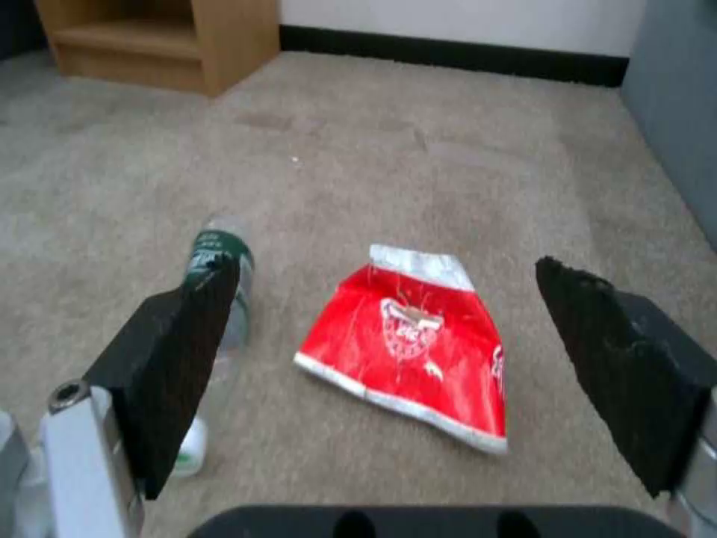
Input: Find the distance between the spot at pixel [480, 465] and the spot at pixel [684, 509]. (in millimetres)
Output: 189 millimetres
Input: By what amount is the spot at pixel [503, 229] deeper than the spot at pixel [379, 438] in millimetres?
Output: 174 millimetres
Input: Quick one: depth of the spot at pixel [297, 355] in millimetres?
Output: 291 millimetres
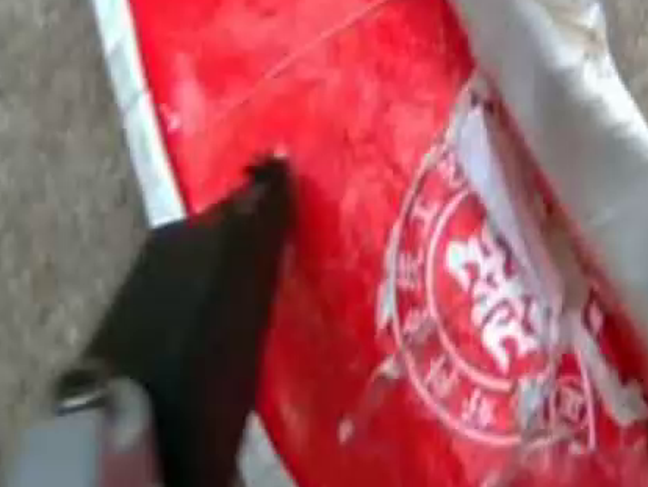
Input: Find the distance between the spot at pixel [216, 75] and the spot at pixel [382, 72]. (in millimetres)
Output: 28 millimetres
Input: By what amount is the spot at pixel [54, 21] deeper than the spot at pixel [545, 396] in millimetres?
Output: 38 millimetres
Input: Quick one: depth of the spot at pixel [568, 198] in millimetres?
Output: 110 millimetres
